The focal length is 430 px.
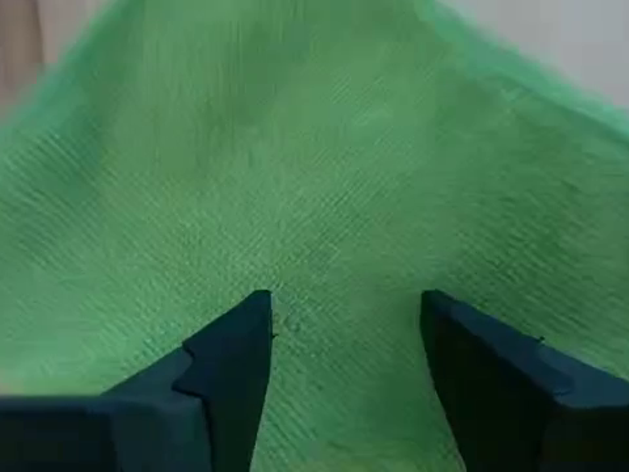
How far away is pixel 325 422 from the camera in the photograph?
117 mm

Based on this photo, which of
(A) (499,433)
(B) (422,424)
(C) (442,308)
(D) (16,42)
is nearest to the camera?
(A) (499,433)

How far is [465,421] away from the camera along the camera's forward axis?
83 mm

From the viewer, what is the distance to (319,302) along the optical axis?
0.119 metres

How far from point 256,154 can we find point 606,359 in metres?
0.110

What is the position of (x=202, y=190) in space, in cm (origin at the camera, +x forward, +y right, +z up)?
(12.5, -3.3, 1.3)

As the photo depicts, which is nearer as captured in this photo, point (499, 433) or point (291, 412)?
point (499, 433)

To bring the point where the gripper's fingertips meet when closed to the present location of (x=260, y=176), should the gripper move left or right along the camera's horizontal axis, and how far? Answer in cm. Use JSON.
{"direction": "left", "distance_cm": 2.5}

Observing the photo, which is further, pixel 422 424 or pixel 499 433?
pixel 422 424

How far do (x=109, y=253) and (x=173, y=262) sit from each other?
0.81 inches

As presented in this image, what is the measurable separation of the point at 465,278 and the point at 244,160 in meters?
0.071

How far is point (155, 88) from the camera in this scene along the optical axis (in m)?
0.129

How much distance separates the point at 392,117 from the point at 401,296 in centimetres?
5.1

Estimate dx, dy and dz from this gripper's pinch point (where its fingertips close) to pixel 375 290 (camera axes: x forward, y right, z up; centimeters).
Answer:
(0.9, 0.7, 0.5)

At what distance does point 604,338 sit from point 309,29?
11.9 centimetres

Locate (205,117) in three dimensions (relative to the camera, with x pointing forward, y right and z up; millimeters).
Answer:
(127, -33, 35)

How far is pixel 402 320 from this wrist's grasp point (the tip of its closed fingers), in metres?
0.017

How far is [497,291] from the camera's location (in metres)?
0.116

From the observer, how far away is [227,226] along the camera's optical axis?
124mm

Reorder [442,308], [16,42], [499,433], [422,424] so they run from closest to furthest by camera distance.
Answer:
[499,433], [442,308], [422,424], [16,42]

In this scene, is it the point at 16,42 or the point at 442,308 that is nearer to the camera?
the point at 442,308

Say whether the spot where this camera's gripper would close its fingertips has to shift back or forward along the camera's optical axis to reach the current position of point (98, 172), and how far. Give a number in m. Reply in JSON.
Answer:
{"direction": "forward", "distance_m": 0.020}

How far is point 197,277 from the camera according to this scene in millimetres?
124

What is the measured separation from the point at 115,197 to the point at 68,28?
0.058 meters

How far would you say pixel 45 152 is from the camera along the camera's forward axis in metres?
0.130

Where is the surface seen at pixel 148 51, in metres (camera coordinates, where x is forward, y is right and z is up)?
(0.129, -0.051, 0.056)

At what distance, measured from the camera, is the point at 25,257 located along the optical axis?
12.9cm
